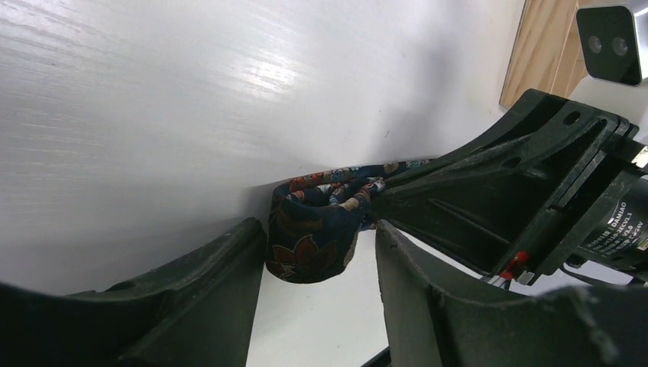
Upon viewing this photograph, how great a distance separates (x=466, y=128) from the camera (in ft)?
1.079

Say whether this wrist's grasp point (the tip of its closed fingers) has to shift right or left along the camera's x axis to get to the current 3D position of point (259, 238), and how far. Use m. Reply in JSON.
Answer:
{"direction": "left", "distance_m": 0.024}

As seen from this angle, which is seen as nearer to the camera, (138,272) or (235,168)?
(138,272)

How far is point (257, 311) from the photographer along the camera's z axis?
16.9 centimetres

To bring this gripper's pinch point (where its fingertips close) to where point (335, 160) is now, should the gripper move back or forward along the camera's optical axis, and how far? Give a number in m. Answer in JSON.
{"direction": "forward", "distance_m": 0.037}

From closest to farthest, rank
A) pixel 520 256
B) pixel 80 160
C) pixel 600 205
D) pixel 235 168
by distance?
pixel 80 160 < pixel 235 168 < pixel 600 205 < pixel 520 256

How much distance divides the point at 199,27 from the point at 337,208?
8.3 cm

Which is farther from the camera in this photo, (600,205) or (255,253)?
(600,205)

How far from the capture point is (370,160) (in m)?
0.212

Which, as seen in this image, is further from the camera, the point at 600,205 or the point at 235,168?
the point at 600,205

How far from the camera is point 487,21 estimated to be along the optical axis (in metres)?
0.305

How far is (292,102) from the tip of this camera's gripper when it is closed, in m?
0.056

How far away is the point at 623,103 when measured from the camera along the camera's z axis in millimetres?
175

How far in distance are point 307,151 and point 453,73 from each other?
6.98 inches

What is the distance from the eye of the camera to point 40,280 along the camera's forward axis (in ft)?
0.314

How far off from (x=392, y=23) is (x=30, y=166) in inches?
7.21

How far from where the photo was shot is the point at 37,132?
0.286ft

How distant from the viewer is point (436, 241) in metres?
0.193

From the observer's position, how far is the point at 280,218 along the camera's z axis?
0.134 meters

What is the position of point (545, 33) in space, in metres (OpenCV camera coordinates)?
(0.240, -0.171, 0.363)

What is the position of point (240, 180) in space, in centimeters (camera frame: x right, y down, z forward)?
(-3.7, -0.3, 14.1)

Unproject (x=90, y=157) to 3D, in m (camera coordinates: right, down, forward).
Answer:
(-0.071, -0.009, 0.098)

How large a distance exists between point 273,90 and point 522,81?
350mm

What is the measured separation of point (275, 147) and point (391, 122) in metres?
0.100

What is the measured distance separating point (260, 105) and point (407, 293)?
0.095 meters

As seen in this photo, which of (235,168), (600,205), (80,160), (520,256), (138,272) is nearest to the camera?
(80,160)

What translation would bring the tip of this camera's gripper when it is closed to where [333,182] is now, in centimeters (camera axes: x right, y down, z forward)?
(0.7, -1.9, 2.9)
